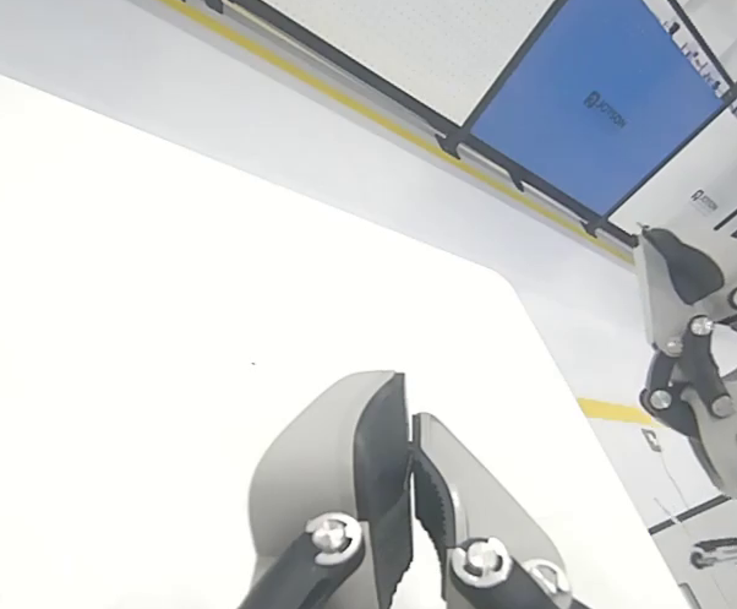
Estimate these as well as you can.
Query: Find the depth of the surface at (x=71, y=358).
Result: 31.6 centimeters
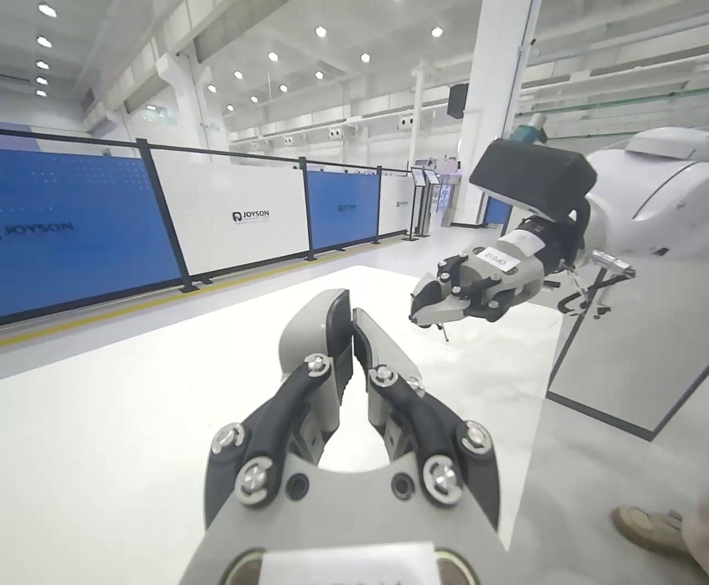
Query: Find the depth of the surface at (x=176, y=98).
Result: 363.2 centimeters
